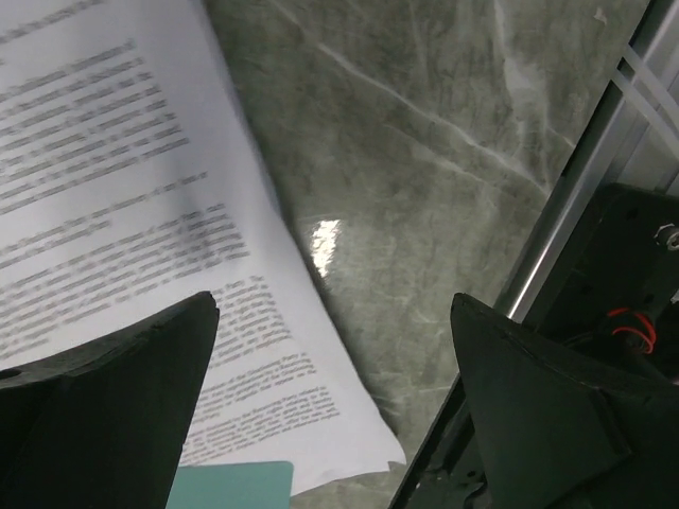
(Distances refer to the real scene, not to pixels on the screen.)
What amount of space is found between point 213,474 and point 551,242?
0.701ft

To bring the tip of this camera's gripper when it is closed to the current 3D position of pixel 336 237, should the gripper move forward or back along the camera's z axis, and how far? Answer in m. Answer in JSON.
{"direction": "forward", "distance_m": 0.022}

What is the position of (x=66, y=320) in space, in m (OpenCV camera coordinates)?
(-0.112, 0.027, 0.164)

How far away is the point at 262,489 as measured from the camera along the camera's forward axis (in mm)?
243

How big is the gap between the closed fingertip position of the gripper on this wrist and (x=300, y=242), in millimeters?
33

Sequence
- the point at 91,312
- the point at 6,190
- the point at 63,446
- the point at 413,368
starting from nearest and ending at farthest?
the point at 63,446, the point at 6,190, the point at 91,312, the point at 413,368

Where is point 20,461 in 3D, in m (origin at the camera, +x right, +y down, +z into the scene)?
(-0.050, 0.032, 0.063)

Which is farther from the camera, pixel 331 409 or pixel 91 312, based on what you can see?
pixel 331 409

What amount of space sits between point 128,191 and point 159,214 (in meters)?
0.013

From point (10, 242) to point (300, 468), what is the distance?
18.4 cm

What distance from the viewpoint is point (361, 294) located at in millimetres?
188

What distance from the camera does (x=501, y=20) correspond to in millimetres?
141

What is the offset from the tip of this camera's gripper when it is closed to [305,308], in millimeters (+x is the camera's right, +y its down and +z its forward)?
(-14, 6, 35)

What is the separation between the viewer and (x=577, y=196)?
7.10 inches

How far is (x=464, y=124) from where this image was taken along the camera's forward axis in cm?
15.8

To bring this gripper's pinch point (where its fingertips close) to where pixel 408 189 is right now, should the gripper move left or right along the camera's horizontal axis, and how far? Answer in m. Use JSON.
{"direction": "right", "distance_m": 0.030}

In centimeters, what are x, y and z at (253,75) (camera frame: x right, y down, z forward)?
(-3.1, -5.8, 13.6)

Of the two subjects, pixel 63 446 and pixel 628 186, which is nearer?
pixel 63 446

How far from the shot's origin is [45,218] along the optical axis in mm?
144

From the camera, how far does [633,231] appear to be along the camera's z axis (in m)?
0.188

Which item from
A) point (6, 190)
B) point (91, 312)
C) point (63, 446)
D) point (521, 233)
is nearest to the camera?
point (63, 446)

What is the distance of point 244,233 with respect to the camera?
16.2 cm

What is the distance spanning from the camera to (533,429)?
8.5cm

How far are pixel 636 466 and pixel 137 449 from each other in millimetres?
97

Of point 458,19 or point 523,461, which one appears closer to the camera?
point 523,461

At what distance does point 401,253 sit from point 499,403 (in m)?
0.087

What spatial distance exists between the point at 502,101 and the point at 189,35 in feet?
0.364
